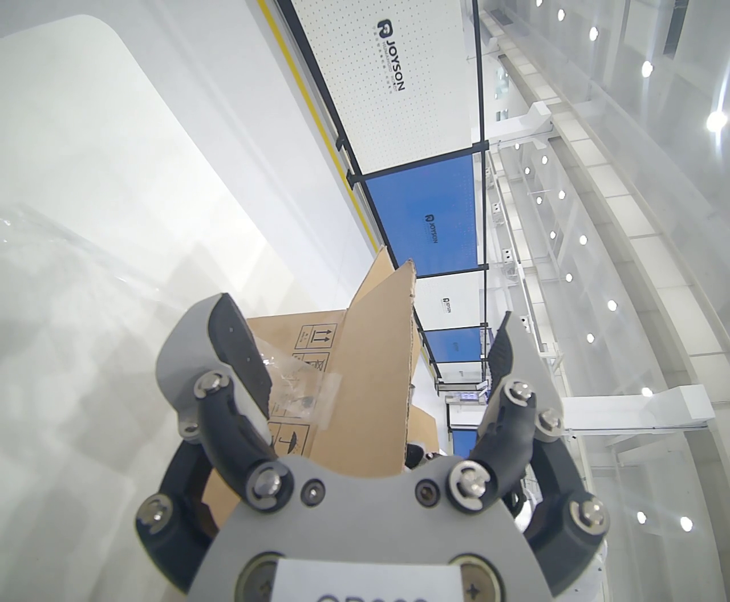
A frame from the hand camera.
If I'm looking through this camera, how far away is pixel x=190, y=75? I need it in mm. 968 millimeters
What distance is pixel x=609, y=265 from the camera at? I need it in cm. 723.1 centimeters
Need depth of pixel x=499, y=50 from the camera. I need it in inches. 360.3 inches
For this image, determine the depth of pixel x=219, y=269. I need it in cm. 35.3 centimeters
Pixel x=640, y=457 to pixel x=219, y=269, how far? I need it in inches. 389.0 inches
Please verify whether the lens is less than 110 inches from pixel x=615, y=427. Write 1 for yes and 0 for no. 0
